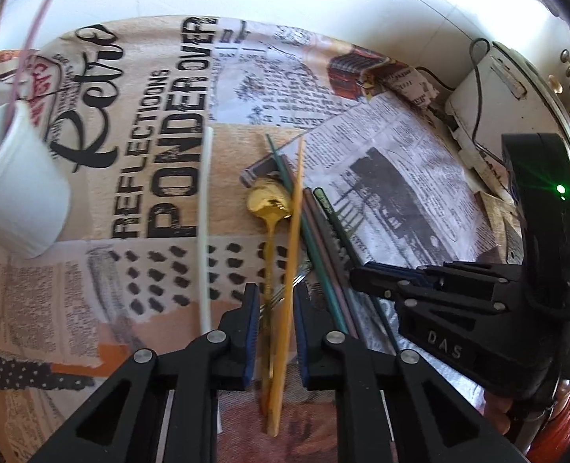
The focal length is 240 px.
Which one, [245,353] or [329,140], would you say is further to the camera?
[329,140]

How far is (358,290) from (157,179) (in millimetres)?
172

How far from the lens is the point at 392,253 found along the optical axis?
0.199m

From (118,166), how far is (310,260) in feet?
0.567

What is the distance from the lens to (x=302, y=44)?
0.242 metres

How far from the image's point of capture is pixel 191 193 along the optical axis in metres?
0.170

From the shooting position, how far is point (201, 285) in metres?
0.148

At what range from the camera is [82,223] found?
13.6cm

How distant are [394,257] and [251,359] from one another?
16.6 centimetres

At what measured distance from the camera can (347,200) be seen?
0.672 ft

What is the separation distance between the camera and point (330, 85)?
0.273 meters

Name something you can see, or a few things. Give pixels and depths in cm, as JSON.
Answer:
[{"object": "orange chopstick", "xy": [291, 260], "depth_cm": 16.5}, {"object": "gold spoon", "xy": [270, 209], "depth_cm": 17.5}]

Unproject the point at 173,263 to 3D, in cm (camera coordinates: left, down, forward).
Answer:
(7.4, 2.1, 14.9)

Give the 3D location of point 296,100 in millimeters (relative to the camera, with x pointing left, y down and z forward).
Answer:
(-14, -143, 238)

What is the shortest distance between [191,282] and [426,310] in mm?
138

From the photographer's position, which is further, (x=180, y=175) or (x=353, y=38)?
(x=353, y=38)

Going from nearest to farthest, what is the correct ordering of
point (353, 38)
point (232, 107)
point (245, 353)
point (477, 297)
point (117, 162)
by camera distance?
point (245, 353), point (477, 297), point (117, 162), point (232, 107), point (353, 38)

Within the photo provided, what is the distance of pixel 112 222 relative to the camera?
144 mm
